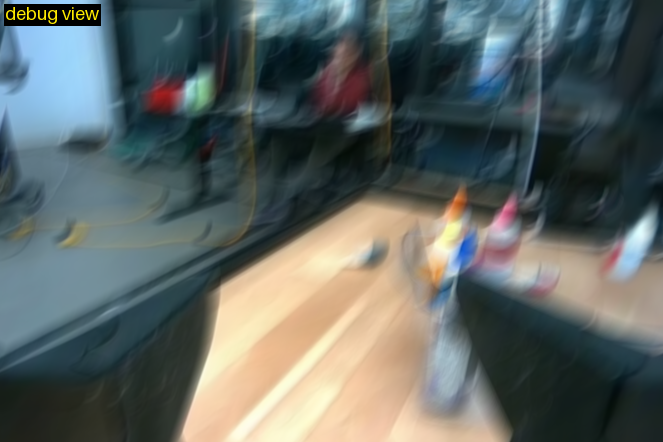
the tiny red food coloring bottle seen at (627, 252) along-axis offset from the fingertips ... 188 mm
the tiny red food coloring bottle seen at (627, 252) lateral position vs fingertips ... right 243 mm
